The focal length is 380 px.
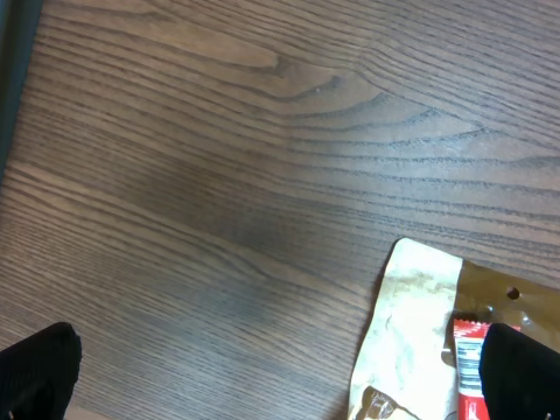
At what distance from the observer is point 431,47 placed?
227mm

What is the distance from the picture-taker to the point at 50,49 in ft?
0.802

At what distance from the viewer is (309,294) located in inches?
9.96

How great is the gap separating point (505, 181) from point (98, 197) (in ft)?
0.865

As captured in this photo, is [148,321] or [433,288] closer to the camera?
[433,288]

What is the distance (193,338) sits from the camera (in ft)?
0.866

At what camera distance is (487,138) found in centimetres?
23.1

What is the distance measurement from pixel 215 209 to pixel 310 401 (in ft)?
0.491

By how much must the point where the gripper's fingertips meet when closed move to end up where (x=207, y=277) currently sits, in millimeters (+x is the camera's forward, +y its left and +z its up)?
(162, 47, -12)

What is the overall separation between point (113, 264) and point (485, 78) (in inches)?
10.55

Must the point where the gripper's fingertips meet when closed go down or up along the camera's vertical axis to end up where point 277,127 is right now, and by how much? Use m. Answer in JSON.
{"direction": "up", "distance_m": 0.086}

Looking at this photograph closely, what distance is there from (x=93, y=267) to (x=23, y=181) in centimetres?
7.6

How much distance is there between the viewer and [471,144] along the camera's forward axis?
23.3 centimetres

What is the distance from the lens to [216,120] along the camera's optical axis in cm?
24.2

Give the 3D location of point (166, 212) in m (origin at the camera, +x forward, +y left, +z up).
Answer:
(0.253, 0.076, -0.002)

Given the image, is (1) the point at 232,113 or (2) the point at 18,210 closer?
(1) the point at 232,113

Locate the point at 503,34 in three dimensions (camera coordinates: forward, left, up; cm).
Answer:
(22.3, -13.2, 10.4)

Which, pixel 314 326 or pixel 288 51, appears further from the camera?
pixel 314 326

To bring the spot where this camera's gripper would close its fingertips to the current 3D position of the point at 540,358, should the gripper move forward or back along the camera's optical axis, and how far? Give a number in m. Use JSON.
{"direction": "back", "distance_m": 0.022}

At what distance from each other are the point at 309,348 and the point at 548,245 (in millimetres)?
166

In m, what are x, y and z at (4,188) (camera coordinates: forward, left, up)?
(0.260, 0.193, 0.015)

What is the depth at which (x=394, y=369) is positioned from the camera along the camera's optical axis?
251 mm

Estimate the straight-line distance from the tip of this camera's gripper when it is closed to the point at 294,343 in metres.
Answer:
0.173

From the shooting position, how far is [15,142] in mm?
255

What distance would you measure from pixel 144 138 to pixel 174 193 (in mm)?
41
